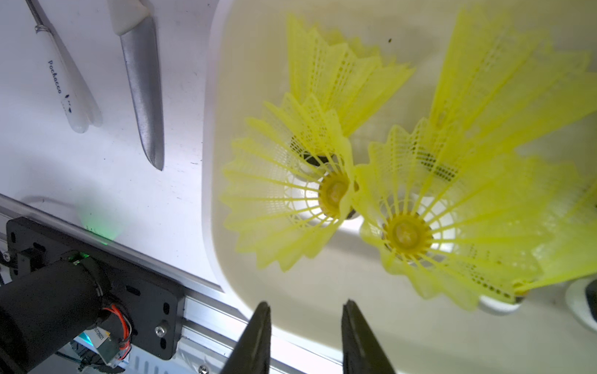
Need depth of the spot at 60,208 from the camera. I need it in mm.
235 mm

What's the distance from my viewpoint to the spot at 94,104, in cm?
19.8 cm

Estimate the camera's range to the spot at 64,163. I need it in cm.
22.1 cm

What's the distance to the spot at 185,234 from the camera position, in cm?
20.5 cm

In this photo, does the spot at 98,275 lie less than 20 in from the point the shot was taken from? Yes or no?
yes

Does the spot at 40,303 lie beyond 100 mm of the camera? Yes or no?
yes

